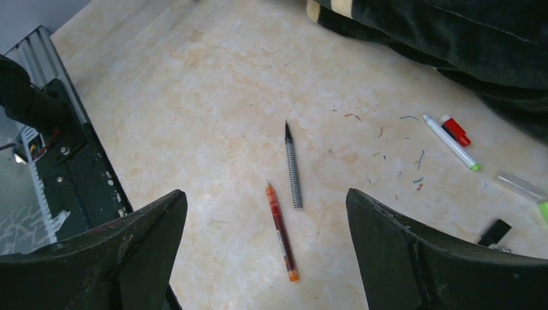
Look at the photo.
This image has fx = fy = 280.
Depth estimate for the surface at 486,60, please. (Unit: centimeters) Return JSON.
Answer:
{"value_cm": 22.3}
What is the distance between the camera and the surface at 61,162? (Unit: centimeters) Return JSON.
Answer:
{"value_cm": 47.0}
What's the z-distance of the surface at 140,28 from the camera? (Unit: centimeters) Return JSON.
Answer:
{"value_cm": 54.8}
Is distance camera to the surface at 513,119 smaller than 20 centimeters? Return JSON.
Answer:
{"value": false}
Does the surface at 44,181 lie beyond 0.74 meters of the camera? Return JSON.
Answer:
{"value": false}
